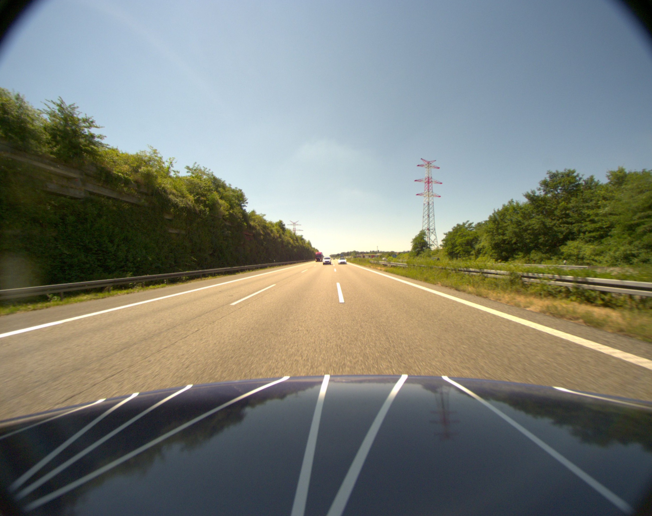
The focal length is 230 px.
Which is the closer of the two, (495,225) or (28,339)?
(28,339)

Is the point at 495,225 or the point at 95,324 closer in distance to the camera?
the point at 95,324

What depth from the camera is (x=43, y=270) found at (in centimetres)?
1112

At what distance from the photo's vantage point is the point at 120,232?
1537 centimetres

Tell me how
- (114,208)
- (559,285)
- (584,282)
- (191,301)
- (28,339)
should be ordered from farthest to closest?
(114,208) > (191,301) > (559,285) > (584,282) > (28,339)

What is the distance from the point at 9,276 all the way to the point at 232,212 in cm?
2425

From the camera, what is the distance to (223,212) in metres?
31.3

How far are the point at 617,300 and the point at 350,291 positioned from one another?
802 centimetres

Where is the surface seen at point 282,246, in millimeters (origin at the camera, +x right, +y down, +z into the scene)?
(-13028, -4110, 65948)

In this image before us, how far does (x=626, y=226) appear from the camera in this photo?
908 inches

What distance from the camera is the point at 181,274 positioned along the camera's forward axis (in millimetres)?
16308

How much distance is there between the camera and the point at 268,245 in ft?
165

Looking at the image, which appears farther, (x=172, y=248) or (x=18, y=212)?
(x=172, y=248)

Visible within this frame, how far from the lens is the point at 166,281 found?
608 inches

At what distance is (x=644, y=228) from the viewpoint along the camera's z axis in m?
20.7

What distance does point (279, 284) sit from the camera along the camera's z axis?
14.9 m

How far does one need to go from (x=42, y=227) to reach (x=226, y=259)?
17.1m

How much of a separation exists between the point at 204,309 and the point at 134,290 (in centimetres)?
843

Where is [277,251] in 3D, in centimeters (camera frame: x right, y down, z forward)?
(-1261, -228, 5816)

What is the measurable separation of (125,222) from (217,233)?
12.2 m

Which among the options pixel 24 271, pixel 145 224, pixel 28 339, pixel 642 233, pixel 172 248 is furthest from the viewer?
pixel 642 233

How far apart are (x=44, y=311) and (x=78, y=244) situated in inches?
252

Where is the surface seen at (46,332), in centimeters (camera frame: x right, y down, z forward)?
(-696, 179, 568)
